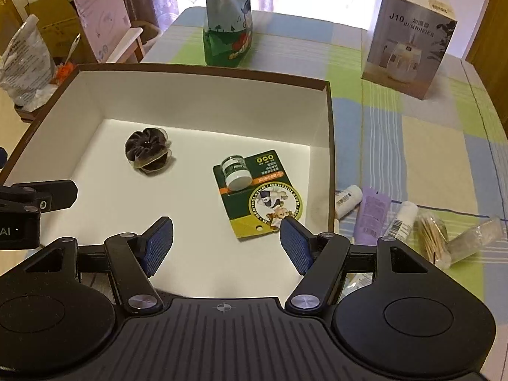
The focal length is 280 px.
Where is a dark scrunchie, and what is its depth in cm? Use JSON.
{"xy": [148, 150], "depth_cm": 35.0}
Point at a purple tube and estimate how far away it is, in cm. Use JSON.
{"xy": [373, 212], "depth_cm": 29.9}
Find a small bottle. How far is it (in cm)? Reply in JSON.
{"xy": [401, 220], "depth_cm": 28.0}
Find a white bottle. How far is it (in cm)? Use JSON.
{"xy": [349, 197], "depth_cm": 30.6}
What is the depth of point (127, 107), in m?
0.40
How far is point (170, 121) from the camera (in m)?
0.40
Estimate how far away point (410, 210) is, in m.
0.28
